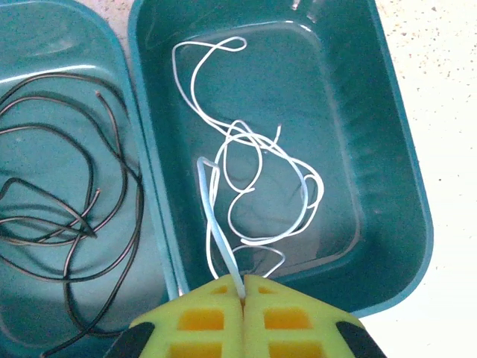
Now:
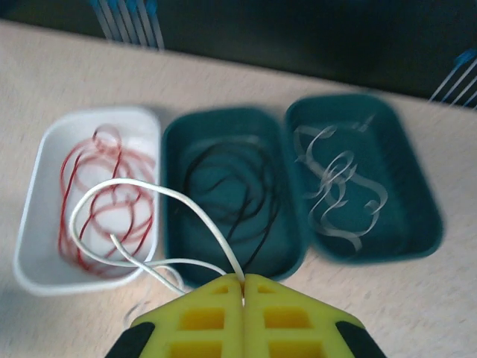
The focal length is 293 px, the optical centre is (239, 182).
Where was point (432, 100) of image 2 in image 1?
out of view
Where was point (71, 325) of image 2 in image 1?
out of view
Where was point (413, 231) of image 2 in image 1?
[375, 226]
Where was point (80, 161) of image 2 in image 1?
out of view
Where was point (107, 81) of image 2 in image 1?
out of view
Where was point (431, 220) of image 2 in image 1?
[410, 225]
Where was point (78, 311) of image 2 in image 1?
out of view
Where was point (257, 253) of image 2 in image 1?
[119, 290]
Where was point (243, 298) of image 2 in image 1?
on the gripper
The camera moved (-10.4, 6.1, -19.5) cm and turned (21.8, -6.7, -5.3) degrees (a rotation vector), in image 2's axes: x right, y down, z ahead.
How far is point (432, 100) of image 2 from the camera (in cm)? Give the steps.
Match in image 1: out of view, so can't triangulate
Depth by eye ≈ 50.5 cm
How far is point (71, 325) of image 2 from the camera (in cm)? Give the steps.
Match in image 1: out of view, so can't triangulate
Depth by eye ≈ 35.3 cm
